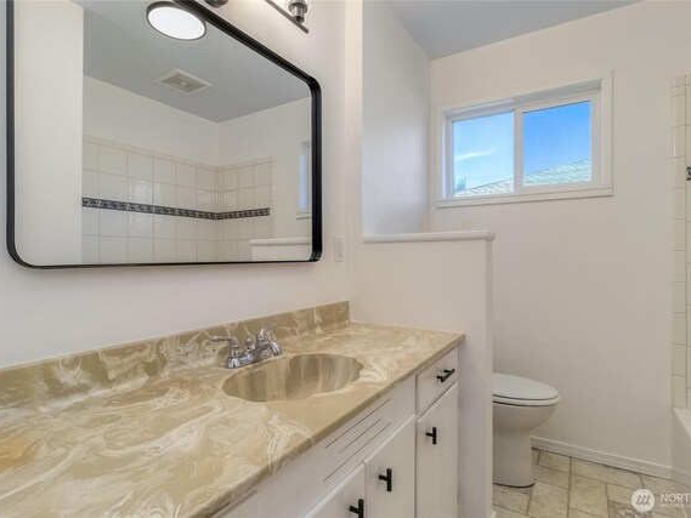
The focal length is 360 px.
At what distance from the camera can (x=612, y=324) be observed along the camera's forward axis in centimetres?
198

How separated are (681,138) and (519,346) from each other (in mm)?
1407

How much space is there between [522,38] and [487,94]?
374 millimetres

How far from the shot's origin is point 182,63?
109cm

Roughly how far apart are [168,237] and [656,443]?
2.56m

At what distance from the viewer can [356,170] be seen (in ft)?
5.79

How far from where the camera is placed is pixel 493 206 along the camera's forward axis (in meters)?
2.33

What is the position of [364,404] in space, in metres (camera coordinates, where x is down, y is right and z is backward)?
(0.33, 0.04, -0.80)

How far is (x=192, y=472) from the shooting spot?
21.3 inches

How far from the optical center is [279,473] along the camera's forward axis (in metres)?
0.61

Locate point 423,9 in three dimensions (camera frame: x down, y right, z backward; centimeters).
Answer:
(-143, 45, -203)

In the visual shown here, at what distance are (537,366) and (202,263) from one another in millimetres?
2040

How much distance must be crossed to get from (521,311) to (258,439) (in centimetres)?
203

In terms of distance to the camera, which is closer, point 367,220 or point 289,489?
point 289,489

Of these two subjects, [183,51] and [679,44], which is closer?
[183,51]

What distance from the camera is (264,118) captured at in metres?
1.37

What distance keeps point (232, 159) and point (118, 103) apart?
14.3 inches

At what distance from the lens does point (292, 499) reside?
2.08 ft

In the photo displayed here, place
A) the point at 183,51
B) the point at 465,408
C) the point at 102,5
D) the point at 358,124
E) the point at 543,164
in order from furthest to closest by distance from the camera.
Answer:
1. the point at 543,164
2. the point at 358,124
3. the point at 465,408
4. the point at 183,51
5. the point at 102,5

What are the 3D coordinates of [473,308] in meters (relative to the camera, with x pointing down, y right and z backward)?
(0.20, 0.53, -1.45)

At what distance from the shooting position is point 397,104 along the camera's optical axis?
2.09 m

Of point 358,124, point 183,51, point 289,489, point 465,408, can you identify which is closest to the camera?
point 289,489

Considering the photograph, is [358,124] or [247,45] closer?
[247,45]
